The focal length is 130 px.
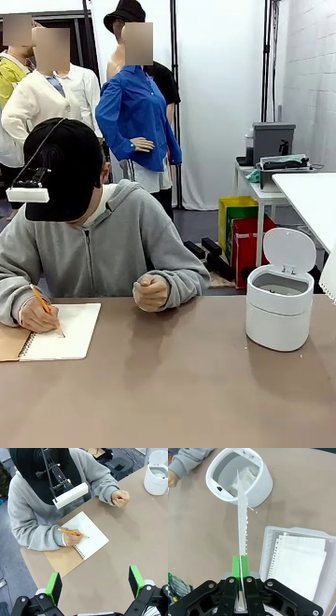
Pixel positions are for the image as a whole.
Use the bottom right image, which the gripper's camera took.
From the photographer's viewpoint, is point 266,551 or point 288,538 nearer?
point 266,551

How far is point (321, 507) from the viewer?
1.069ft

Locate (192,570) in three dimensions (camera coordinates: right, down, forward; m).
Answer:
(-0.254, 0.163, 0.488)

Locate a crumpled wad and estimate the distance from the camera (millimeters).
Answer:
[245, 479], 297 millimeters

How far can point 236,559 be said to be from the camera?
137mm

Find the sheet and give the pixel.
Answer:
(241,515)

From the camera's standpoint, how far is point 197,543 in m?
0.47

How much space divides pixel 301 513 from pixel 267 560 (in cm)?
17.4

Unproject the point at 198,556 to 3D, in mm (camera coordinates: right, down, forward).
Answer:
(-213, 99, 470)

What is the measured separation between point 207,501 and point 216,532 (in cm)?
11.9

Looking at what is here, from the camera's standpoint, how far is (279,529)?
29.7cm

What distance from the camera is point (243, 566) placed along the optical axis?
4.92 inches

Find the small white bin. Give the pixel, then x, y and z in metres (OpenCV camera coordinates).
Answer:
[262,490], at (0.025, -0.101, 0.295)

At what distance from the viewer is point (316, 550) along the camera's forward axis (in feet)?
1.10

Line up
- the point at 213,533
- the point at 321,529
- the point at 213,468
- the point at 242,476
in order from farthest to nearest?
the point at 213,533 > the point at 321,529 > the point at 242,476 > the point at 213,468

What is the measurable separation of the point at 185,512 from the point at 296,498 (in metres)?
0.43

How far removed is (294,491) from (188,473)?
1.427 ft

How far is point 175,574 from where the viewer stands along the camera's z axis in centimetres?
53.1

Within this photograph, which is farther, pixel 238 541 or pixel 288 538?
pixel 238 541

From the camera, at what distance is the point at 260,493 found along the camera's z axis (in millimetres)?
306
